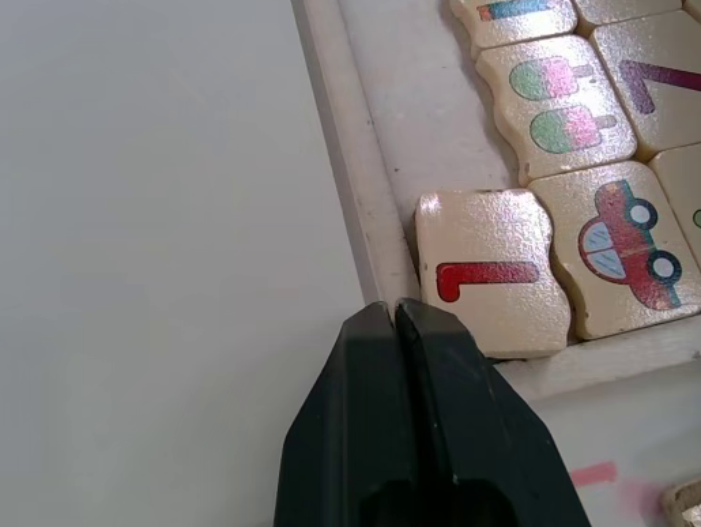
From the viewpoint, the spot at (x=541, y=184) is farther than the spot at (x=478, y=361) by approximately 39 millimeters.
